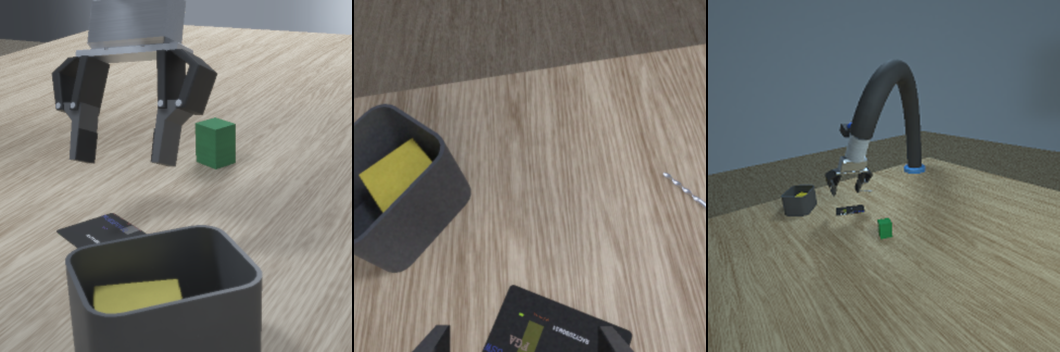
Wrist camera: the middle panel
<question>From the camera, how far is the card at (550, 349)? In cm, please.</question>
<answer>19.9 centimetres</answer>
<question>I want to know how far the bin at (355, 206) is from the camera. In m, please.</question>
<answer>0.269 metres</answer>
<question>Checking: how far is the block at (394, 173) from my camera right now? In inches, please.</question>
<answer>9.4 inches</answer>
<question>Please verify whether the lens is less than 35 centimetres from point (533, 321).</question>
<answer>Yes</answer>
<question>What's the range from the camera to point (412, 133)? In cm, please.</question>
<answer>25.6 centimetres</answer>
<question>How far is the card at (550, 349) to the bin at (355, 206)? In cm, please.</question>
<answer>19.4 centimetres</answer>
